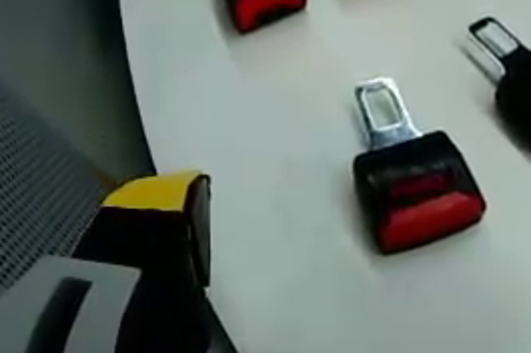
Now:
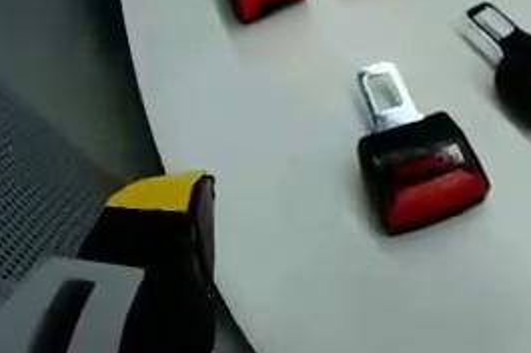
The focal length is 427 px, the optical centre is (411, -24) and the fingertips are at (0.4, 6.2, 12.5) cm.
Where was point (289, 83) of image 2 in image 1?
[286, 95]
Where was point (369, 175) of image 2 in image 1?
[364, 193]
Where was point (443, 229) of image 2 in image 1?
[438, 249]
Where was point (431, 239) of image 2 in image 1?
[426, 258]
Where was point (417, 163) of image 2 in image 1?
[413, 183]
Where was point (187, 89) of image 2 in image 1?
[184, 98]
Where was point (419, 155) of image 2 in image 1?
[415, 174]
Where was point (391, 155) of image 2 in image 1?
[387, 173]
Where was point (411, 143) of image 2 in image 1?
[408, 162]
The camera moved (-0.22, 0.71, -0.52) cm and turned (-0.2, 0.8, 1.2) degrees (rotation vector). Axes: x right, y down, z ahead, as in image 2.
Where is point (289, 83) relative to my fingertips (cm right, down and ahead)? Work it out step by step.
In image 1: (286, 95)
Lens distortion: too large to triangulate
Estimated depth ≈ 23.9 cm
Right of the camera ≈ -7.2 cm
Down from the camera ≈ 6.3 cm
From the fingertips = (right, down, depth) - fingertips = (-7.2, 6.3, 23.9) - (0.4, 6.2, 12.5) = (-7.6, 0.1, 11.4) cm
Is that point where the fingertips would close? no
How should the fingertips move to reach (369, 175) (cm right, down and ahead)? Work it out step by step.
In image 1: (364, 193)
Lens distortion: too large to triangulate
Estimated depth ≈ 18.1 cm
Right of the camera ≈ -1.9 cm
Down from the camera ≈ 9.2 cm
From the fingertips = (right, down, depth) - fingertips = (-1.9, 9.2, 18.1) - (0.4, 6.2, 12.5) = (-2.3, 3.0, 5.6) cm
Is that point where the fingertips would close? no
